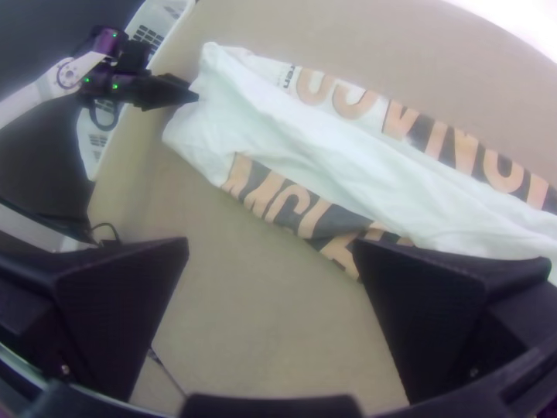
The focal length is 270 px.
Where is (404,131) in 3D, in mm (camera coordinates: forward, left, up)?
(256, -137, 80)

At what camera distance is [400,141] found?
0.26 m

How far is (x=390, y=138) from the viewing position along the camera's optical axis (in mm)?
262

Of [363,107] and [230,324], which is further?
[230,324]

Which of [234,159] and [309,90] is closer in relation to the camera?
[309,90]

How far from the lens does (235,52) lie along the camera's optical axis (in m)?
0.37

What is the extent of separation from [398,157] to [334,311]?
0.18m

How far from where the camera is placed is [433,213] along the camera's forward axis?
8.40 inches

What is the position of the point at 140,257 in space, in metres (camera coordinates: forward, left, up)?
(0.072, 0.041, -0.016)

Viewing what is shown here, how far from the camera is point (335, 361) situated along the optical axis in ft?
0.90

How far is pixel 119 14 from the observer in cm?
85.9

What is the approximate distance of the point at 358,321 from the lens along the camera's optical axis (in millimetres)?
267

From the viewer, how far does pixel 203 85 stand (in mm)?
374

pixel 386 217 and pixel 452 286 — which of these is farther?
pixel 386 217

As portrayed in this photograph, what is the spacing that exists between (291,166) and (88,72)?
34.2 cm

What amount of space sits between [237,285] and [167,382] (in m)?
0.30

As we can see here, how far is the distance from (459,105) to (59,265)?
33.2cm

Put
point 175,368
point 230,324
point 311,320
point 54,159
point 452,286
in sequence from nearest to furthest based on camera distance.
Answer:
point 452,286 → point 311,320 → point 230,324 → point 175,368 → point 54,159

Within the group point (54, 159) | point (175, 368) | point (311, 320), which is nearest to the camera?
point (311, 320)

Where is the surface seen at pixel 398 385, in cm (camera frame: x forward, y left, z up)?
(23.6, -13.8, -20.9)

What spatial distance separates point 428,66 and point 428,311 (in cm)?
29.5

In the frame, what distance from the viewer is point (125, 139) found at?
526 mm

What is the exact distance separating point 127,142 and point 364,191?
1.698 ft
